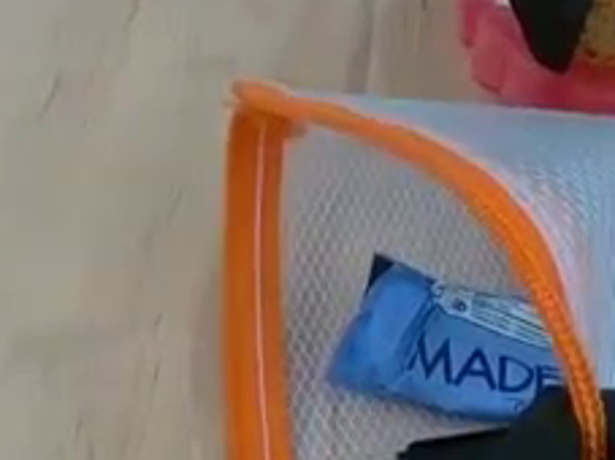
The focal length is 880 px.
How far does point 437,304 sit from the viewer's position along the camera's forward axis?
24.0 cm

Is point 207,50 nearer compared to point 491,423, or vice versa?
point 491,423

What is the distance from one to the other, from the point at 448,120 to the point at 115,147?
0.115 metres

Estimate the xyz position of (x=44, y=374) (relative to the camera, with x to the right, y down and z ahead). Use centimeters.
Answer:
(-6.8, 3.9, 25.3)

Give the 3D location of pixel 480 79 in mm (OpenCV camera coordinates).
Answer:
(69, -60, 343)

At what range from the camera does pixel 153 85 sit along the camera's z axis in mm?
334

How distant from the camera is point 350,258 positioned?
0.920 feet

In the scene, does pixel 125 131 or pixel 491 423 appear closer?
pixel 491 423

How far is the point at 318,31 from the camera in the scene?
14.19 inches

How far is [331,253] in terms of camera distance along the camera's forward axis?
0.282 metres

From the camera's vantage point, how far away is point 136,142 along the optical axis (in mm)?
315

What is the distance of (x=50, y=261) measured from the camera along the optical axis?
0.916 feet

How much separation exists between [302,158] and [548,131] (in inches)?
3.65

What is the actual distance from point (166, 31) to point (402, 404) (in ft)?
0.605

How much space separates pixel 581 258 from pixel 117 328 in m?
0.144

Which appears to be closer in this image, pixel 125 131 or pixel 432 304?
pixel 432 304

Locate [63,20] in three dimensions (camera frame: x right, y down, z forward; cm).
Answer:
(-8.7, -7.7, 35.7)

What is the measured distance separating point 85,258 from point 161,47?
0.340 feet

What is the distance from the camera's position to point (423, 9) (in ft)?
1.228

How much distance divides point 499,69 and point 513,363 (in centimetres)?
14.6

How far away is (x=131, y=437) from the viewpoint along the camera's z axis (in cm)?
24.0
